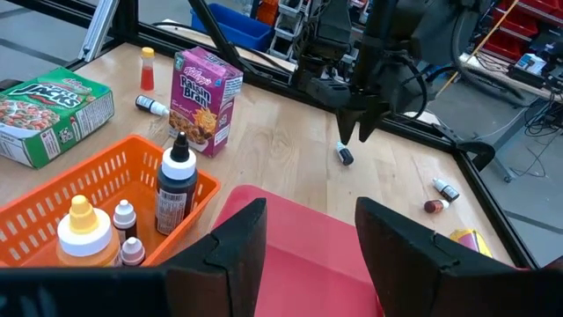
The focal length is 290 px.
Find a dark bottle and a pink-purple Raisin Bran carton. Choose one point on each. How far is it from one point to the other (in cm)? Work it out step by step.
Dark bottle: pixel (177, 181), depth ≈ 23.9 cm
Pink-purple Raisin Bran carton: pixel (206, 79), depth ≈ 32.1 cm
Offset across the image ≈ 10.9 cm
Depth offset = 32.1 - 23.9 = 8.2 cm
Straight-line distance = √(offset across the image² + depth offset²) = √(10.9² + 8.2²) = 13.6 cm
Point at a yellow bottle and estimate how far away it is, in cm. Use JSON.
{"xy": [86, 232], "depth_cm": 16.8}
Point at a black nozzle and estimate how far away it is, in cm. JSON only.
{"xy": [179, 153], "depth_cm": 23.0}
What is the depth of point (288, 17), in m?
2.232
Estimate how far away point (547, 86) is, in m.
2.093
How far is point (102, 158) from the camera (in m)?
0.271
